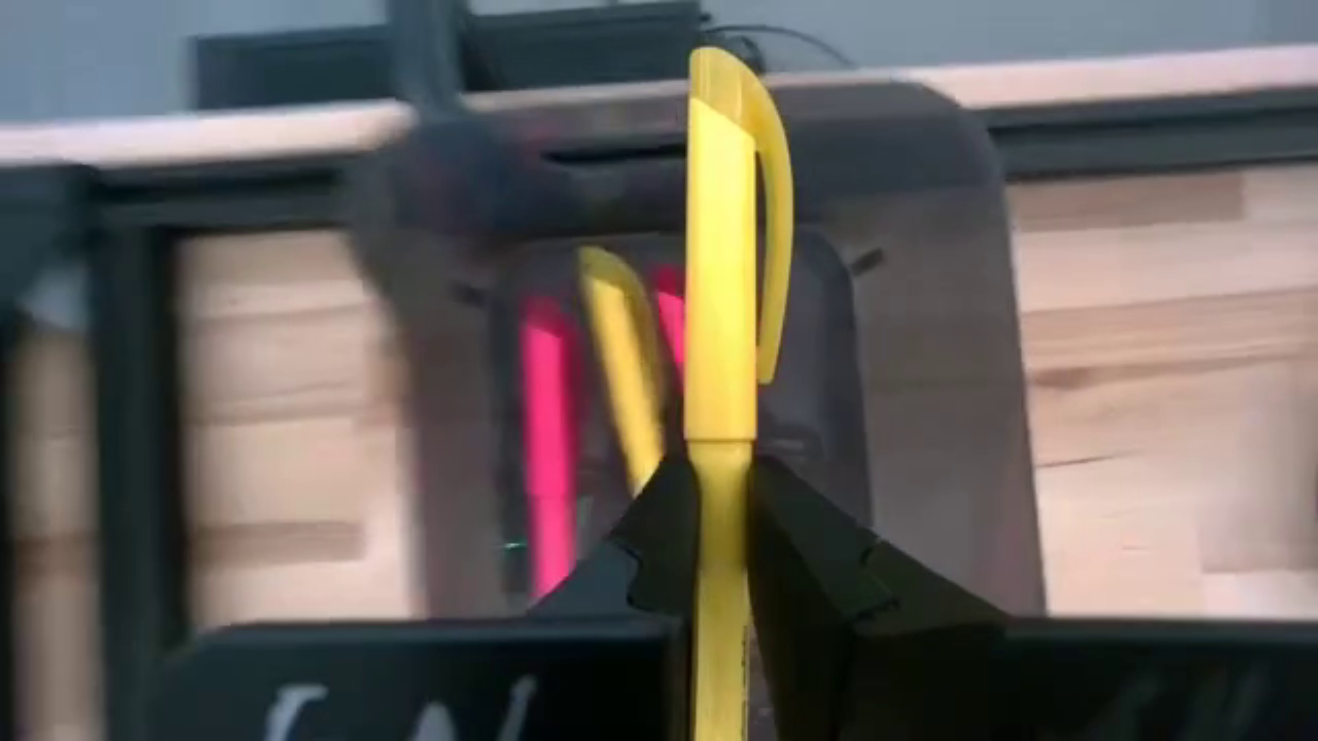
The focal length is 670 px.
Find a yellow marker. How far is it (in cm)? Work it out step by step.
Pixel: (620, 311)
Endpoints: (606, 372), (658, 359)
Apparent size = sqrt((658 - 606)^2 + (372 - 359)^2) = 54 px
Actual size: about 1.7 cm
Depth = focal length * actual size / apparent size = 670 * 1.7 / 54 = 21.1 cm
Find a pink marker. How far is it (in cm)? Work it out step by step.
Pixel: (546, 330)
Endpoints: (524, 448), (575, 448)
Apparent size = 575 - 524 = 51 px
Actual size: about 1.7 cm
Depth = focal length * actual size / apparent size = 670 * 1.7 / 51 = 22.3 cm
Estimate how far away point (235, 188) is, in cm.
20.6
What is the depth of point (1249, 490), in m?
0.222
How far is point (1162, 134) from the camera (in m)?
0.211
